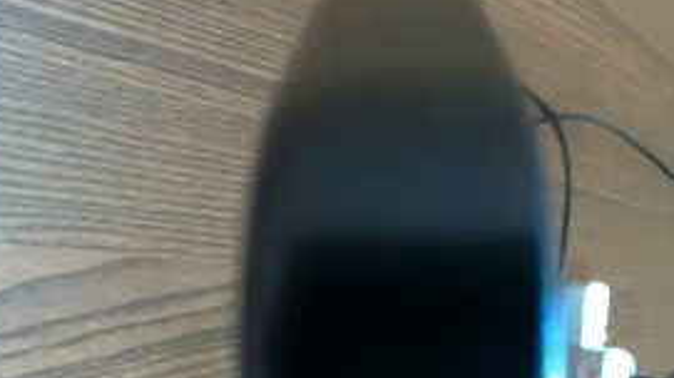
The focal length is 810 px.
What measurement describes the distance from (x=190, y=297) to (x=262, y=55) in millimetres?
127

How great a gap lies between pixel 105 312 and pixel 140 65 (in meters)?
0.107

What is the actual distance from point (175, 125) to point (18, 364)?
125 millimetres

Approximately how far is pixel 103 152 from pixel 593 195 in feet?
1.743

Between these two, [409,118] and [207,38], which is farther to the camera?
[207,38]

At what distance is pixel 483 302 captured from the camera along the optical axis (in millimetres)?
47

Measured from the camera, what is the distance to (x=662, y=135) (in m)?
0.905

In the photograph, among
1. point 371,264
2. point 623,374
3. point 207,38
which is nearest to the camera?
point 371,264

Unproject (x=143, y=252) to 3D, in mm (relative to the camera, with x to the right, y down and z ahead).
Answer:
(-85, 29, 365)

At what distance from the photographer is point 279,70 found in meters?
0.430

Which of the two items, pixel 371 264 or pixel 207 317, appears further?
pixel 207 317

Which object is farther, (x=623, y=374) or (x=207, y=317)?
(x=623, y=374)

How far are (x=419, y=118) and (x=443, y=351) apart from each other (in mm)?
16

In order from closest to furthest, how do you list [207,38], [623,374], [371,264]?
[371,264] → [207,38] → [623,374]

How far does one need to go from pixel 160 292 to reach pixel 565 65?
452 mm

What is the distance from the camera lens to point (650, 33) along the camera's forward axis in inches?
32.20

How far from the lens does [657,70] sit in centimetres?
88.0

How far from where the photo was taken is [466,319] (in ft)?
0.155

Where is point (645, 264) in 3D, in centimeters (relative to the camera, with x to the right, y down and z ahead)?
(34.8, 8.5, 88.2)

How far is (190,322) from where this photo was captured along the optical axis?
38.6 cm

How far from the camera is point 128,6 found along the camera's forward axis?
360 mm

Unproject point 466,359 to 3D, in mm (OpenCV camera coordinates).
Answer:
(8, 10, 47)

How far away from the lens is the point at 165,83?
1.229 feet
